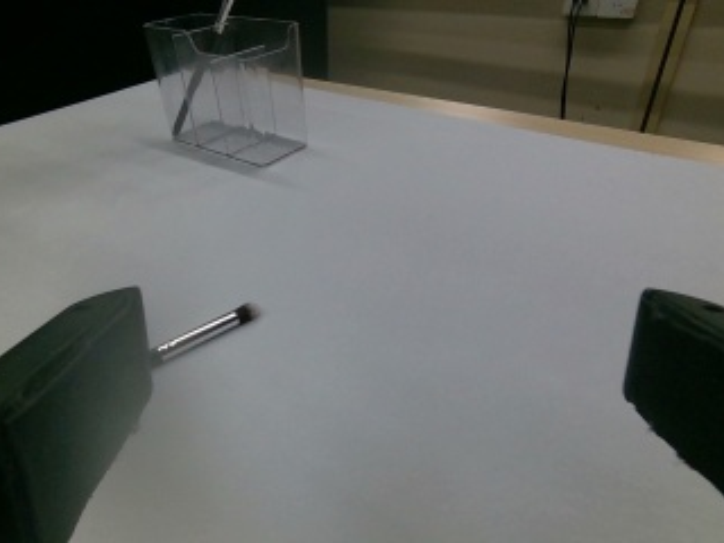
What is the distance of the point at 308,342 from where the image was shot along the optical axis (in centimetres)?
23.2

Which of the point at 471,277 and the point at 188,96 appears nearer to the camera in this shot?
the point at 471,277

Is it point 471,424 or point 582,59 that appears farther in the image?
point 582,59

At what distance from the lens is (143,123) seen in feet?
1.63

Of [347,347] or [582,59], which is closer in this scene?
[347,347]

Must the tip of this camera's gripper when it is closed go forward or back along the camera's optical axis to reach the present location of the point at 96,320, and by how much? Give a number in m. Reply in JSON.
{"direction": "back", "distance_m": 0.039}

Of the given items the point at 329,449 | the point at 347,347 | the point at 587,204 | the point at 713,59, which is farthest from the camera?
the point at 713,59

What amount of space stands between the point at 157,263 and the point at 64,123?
1.099 feet

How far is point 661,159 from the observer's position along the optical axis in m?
0.39

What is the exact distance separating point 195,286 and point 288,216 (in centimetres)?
8.7

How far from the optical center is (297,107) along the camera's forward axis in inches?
15.88

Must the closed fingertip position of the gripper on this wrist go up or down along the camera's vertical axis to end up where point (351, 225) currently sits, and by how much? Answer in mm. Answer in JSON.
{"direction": "up", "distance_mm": 36}

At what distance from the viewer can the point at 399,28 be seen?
158.8cm

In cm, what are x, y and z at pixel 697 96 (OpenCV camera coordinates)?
(85.3, -44.6, 127.8)

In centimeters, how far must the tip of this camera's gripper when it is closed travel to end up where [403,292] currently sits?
14.9

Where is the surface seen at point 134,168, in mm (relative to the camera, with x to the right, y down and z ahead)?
(-191, -87, 405)

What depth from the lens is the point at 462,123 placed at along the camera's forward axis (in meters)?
0.46

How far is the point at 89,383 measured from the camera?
0.07m

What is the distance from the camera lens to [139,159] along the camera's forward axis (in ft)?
1.38

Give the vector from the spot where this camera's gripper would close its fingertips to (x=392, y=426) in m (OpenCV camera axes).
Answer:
(0.008, 0.054, 0.080)

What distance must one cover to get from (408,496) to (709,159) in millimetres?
415

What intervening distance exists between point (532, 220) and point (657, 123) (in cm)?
130.1

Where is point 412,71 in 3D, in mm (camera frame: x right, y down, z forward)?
(168, -665, 1637)

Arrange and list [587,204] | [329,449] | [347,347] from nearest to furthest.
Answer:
[329,449]
[347,347]
[587,204]

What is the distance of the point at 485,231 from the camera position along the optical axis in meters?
0.31

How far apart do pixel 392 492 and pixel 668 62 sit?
58.00 inches

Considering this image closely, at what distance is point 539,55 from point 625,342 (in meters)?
1.40
